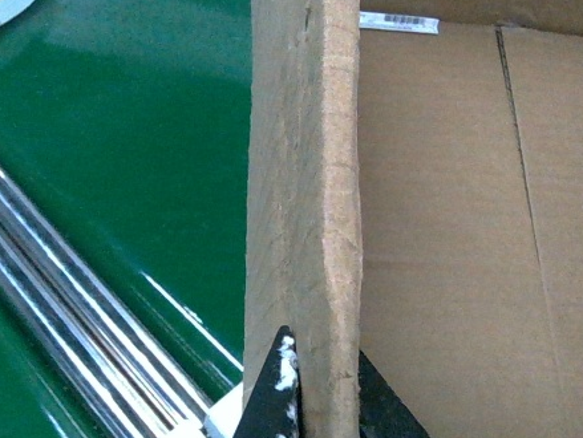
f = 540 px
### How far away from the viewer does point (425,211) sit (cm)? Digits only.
29.0

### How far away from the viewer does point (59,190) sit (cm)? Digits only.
46.5

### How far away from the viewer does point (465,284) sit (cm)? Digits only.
27.5

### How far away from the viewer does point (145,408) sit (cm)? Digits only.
34.7

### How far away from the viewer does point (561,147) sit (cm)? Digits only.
32.1

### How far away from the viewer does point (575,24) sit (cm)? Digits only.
34.8

